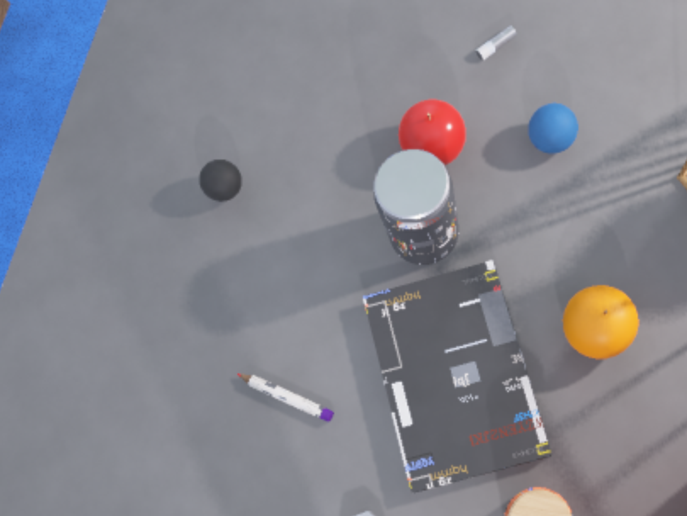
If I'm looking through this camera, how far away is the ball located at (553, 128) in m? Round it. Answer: 0.80 metres
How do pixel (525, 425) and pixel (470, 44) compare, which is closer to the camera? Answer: pixel (525, 425)
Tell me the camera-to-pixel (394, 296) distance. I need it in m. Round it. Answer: 0.81 metres
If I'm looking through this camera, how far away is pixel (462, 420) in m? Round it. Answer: 0.76 metres
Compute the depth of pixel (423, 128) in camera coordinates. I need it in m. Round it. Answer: 0.82 metres
